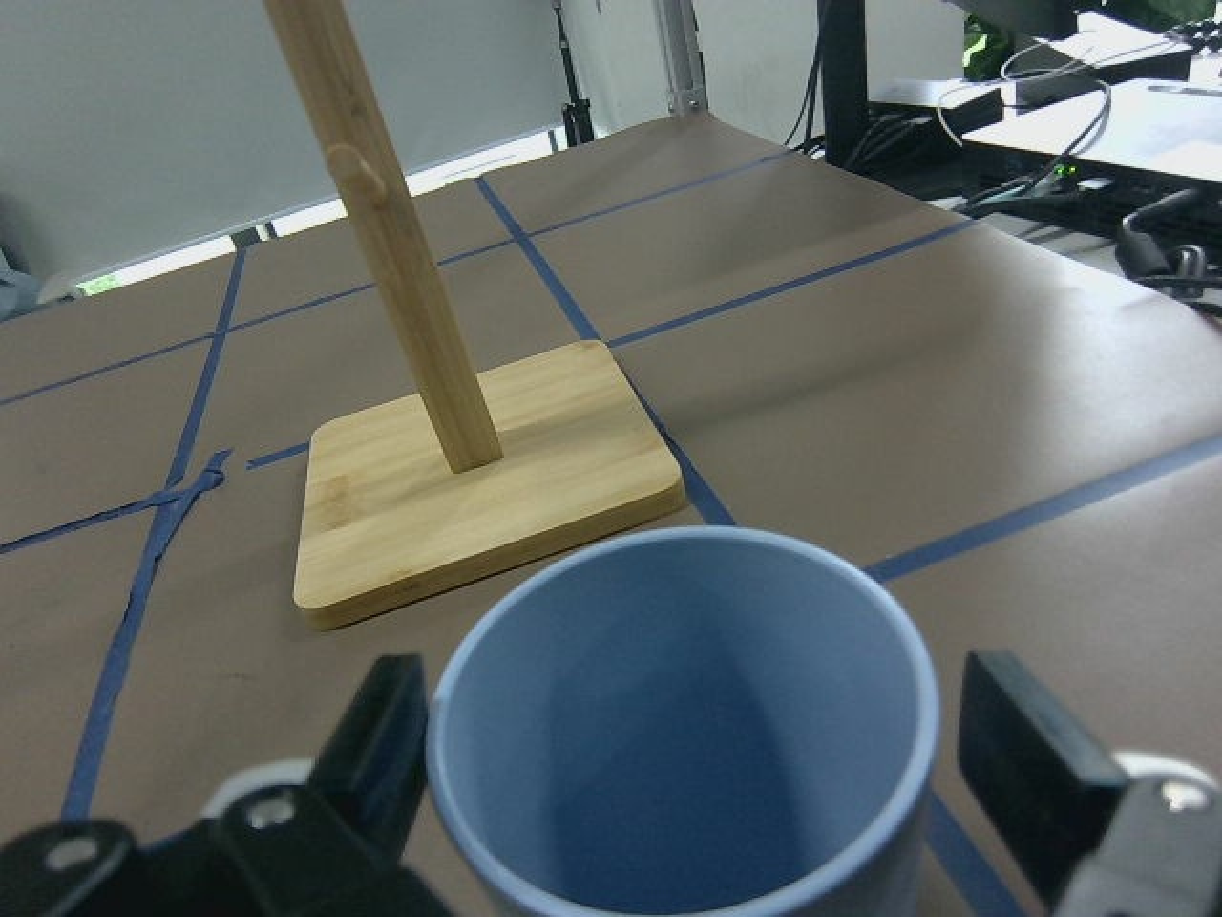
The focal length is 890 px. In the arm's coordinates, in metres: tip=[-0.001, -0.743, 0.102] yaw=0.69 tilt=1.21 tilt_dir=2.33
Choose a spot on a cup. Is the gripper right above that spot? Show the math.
Cup: at (684, 725)
Going straight down, the gripper lands at: (729, 847)
Gap right in the picture ≈ -0.005 m
Gap up in the picture ≈ 0.009 m
Picture right, in the arm's axes = (cos(yaw), sin(yaw)) = (cos(0.69), sin(0.69)) = (0.771, 0.637)
Picture up, in the arm's axes = (-sin(yaw), cos(yaw)) = (-0.637, 0.771)
Move = gap right × picture right + gap up × picture up = -0.005 × (0.771, 0.637) + 0.009 × (-0.637, 0.771) = (-0.010, 0.004) m
Target = tip + move = (-0.001, -0.743) + (-0.010, 0.004) = (-0.011, -0.739) m
Distance to move = √((-0.010)² + 0.004²) = 0.011 m
Lined up (within 0.02 m)? 0.011 < 0.02, so yes
